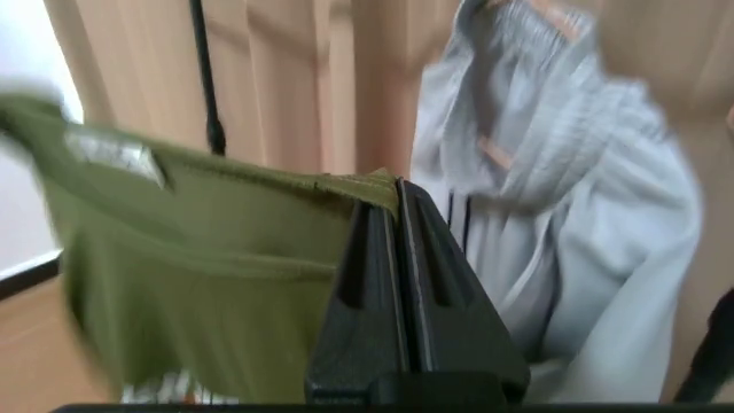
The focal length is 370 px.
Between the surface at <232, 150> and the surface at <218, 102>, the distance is eleven centimetres.
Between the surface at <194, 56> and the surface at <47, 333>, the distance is one hundred twenty-four centimetres.
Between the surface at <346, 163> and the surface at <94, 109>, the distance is seventy-nine centimetres.
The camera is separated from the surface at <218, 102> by seventy-seven centimetres.
